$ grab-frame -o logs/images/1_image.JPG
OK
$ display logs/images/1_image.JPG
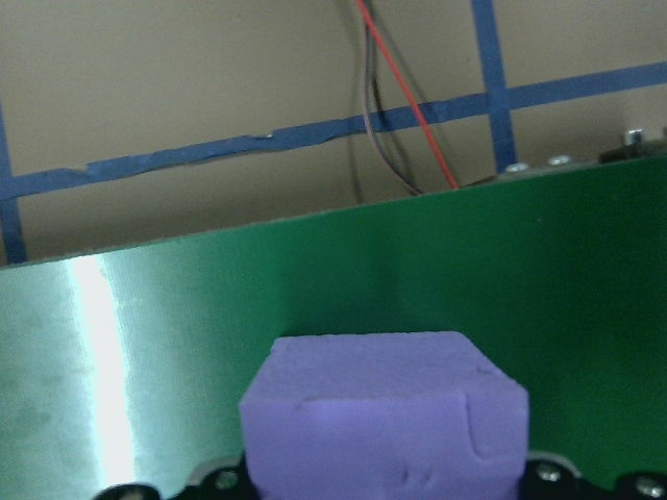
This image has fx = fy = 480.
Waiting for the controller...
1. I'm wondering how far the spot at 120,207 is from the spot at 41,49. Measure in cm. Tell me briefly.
About 8.3 cm, straight-line.
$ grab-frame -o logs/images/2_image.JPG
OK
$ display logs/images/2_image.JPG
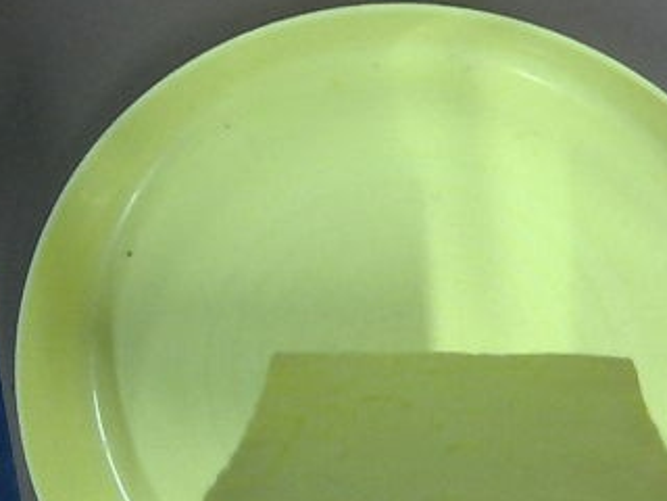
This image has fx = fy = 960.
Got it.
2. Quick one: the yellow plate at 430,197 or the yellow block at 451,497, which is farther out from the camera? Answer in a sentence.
The yellow plate, it's more distant.
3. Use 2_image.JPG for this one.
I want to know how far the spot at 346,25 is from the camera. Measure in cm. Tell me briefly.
Roughly 22.8 cm from the viewpoint.
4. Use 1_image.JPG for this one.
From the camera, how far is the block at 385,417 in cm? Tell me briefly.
About 11.1 cm from the camera.
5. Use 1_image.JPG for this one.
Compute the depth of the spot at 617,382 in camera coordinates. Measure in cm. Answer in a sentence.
The spot at 617,382 sits about 16.5 cm away.
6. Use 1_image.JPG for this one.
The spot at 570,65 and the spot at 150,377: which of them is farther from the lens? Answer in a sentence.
It's the spot at 570,65.
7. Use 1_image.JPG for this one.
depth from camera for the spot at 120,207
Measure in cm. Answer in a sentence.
I'd say 23.1 cm.
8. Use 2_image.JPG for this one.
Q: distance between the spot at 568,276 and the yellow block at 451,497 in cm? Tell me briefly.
12.0 cm or so.
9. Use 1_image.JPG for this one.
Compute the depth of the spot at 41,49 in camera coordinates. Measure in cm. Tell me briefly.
Roughly 22.7 cm.
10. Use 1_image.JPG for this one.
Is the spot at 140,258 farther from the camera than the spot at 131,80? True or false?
False.
